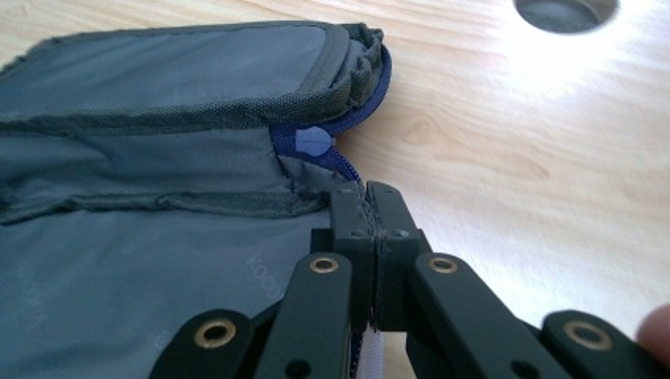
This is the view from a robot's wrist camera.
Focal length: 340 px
**Question:** The blue zipper at pixel (315,141) or the surface at (470,288), which one's closer? Reply in plain English.
**Answer:** The surface at (470,288) and the blue zipper at pixel (315,141) differ in depth, and the closer of them is the surface at (470,288).

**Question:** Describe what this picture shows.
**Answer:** A black gripper with its jaws close together is at the edge of a grey fabric bag with a blue zipper, which lies on a pale wood-grain surface.

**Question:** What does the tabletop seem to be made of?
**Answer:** It seems to be made of light-coloured wood, or something with a wood-grain finish.

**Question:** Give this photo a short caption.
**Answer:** Gripper at a grey zippered bag

